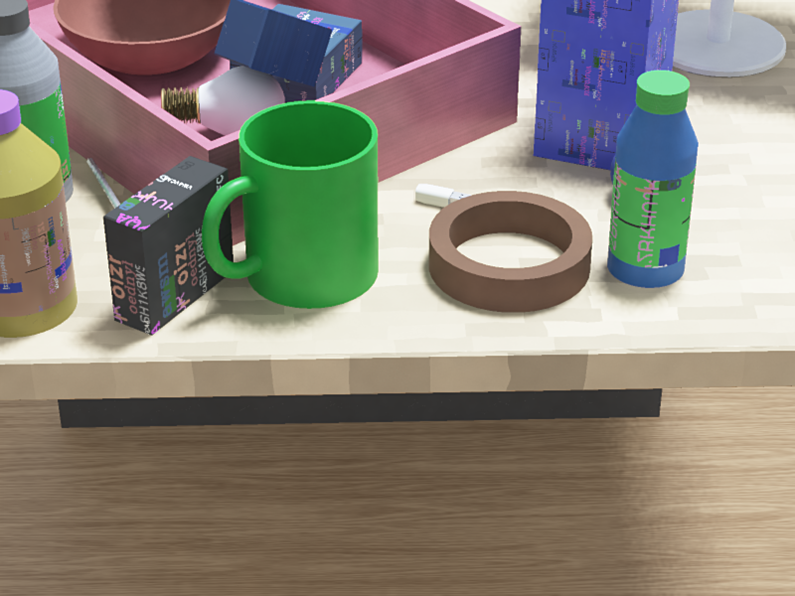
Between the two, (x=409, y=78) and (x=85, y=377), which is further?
(x=409, y=78)

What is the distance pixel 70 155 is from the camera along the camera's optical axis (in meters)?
1.226

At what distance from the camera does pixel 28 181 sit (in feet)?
3.294

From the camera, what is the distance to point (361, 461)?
2.135 meters

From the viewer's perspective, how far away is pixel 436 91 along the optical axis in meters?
1.193

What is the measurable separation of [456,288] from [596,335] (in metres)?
0.090

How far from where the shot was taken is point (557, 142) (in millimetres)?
1210

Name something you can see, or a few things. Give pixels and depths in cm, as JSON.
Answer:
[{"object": "bottle", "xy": [653, 185], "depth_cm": 105.2}, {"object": "block", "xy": [272, 42], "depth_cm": 117.5}]

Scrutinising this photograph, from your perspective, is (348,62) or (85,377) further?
(348,62)

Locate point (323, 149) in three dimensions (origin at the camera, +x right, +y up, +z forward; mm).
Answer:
(-46, 92, 1103)

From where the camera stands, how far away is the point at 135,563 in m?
1.991

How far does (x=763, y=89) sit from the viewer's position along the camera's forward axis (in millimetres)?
1302

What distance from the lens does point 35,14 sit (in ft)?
4.585

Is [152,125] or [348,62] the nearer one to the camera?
[152,125]

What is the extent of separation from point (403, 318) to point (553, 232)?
0.409ft

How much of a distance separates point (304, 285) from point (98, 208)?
7.13 inches

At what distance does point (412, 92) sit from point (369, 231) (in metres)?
0.147

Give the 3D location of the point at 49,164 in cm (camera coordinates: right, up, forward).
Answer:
(-19.8, 7.6, 101.8)
